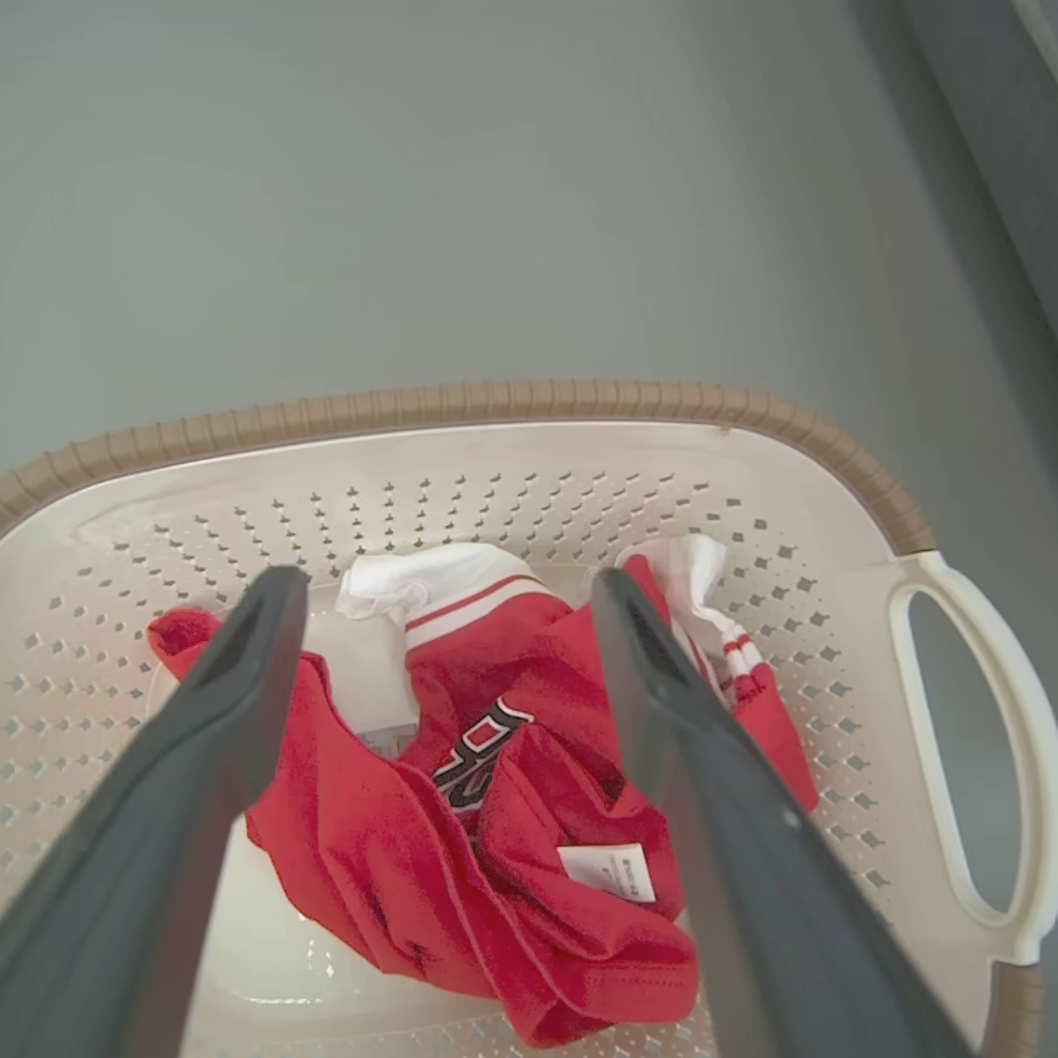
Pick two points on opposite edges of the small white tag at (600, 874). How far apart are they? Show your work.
True size ~ 2.5 cm
Opposite edges: (568, 876), (647, 873)
Size in pixels = sqrt((647 - 568)**2 + (876 - 873)**2) = 79 px
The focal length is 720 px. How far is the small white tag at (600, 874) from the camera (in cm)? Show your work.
Distance from the camera = focal length * true size / size in pixels = 720 * 2.5 / 79 = 22.8 cm
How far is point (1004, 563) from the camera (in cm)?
40.1
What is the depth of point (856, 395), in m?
0.415
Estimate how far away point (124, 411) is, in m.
0.368
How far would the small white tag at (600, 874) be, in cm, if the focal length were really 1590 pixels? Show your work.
Distance from the camera = focal length * true size / size in pixels = 1590 * 2.5 / 79 = 50.3 cm
